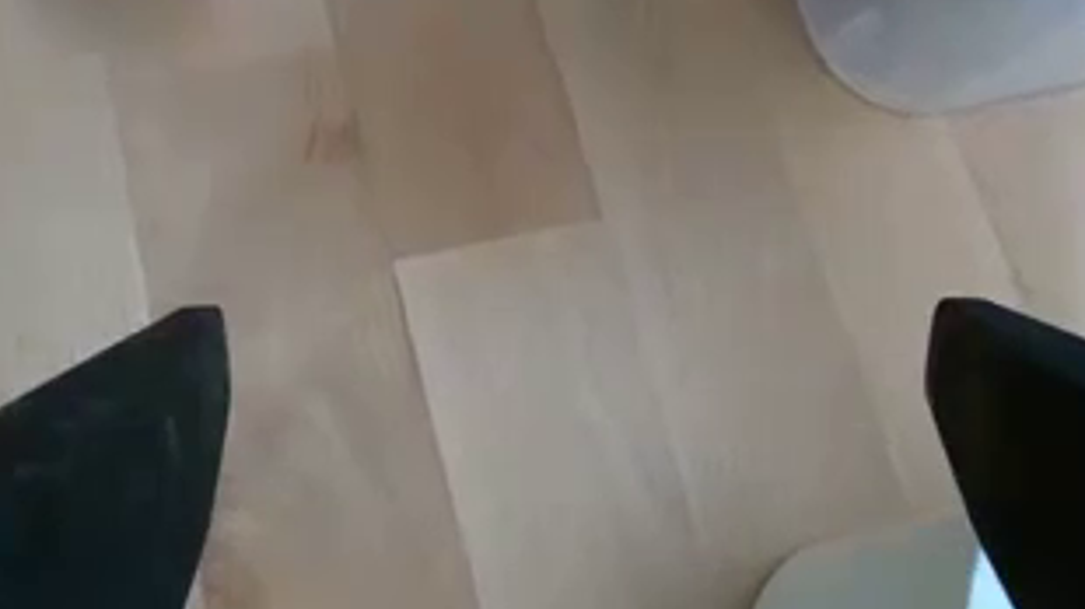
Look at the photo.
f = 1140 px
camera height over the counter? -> 8.6 in
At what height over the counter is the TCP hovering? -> 4.5 in
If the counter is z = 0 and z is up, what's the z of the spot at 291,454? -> 0.0 in
